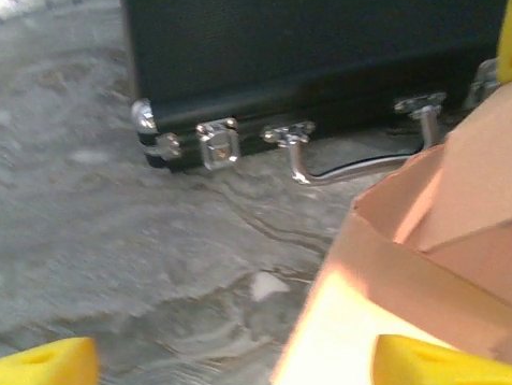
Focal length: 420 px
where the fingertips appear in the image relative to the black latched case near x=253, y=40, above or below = below
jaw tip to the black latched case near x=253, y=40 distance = 253 millimeters
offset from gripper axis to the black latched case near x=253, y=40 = right 15 millimeters, then up 46 millimeters
